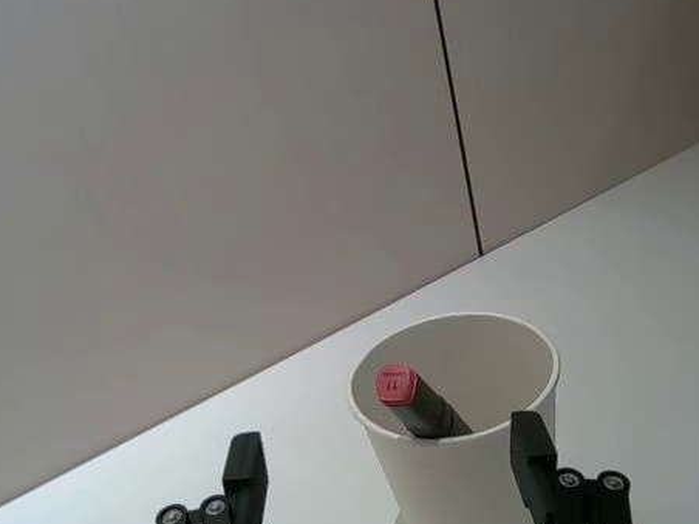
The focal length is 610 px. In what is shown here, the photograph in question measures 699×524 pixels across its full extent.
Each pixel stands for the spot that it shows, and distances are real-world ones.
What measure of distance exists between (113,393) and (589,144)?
1.618 ft

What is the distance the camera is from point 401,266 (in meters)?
0.53

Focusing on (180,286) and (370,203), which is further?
(370,203)

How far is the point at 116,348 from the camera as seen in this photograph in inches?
16.68

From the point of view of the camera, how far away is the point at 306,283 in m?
0.49

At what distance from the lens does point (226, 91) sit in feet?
1.36

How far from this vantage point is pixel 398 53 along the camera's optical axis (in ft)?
1.55

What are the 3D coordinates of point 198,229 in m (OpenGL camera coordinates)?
(-0.106, 0.023, -0.431)

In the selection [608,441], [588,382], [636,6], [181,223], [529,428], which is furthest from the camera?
[636,6]

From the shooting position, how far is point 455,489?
22.4 cm

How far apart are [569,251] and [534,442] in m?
0.41

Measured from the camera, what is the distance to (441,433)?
0.21 meters

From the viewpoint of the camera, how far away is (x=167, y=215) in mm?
418

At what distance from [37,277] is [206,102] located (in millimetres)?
156

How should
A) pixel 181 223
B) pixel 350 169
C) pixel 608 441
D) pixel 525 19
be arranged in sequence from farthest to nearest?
pixel 525 19 > pixel 350 169 > pixel 181 223 > pixel 608 441

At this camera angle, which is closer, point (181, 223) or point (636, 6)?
point (181, 223)

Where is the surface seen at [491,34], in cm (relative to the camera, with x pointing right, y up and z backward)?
(12.1, 19.4, -51.1)

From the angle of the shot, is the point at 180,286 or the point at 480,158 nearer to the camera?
the point at 180,286

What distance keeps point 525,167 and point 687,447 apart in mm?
309

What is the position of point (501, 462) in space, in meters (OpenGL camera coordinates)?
(0.054, -0.071, -0.217)

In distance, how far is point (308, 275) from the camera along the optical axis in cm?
48.5

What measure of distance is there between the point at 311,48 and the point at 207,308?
0.20 m

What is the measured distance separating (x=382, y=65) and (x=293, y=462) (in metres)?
0.30
